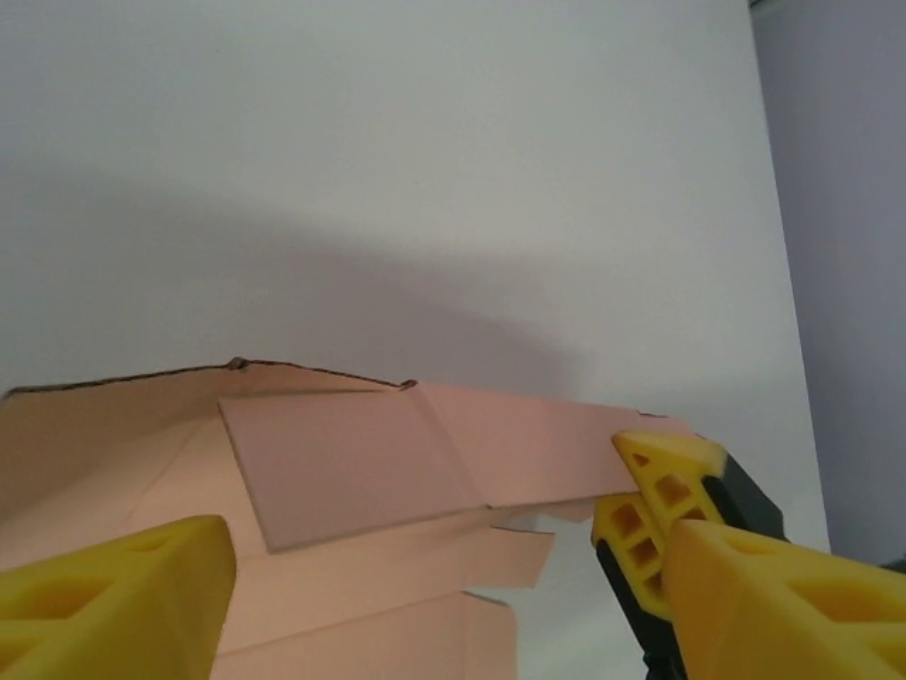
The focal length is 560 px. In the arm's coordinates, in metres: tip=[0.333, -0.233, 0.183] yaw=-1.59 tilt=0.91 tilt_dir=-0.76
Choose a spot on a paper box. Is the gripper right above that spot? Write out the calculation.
Paper box: pixel (365, 495)
Going straight down, the gripper lands at: (357, 522)
Gap right in the picture: about 0.004 m
Gap up in the picture: about 0.004 m
Picture right, in the arm's axes = (cos(yaw), sin(yaw)) = (cos(-1.59), sin(-1.59)) = (-0.019, -1.000)
Picture up, in the arm's axes = (-sin(yaw), cos(yaw)) = (1.000, -0.019)
Move = gap right * picture right + gap up * picture up = 0.004 * (-0.019, -1.000) + 0.004 * (1.000, -0.019) = (0.004, -0.004) m
Target = tip + move = (0.333, -0.233) + (0.004, -0.004) = (0.337, -0.237) m
Distance to move = sqrt(0.004^2 + (-0.004)^2) = 0.006 m
Lined up (within 0.02 m)? 0.006 < 0.02, so yes
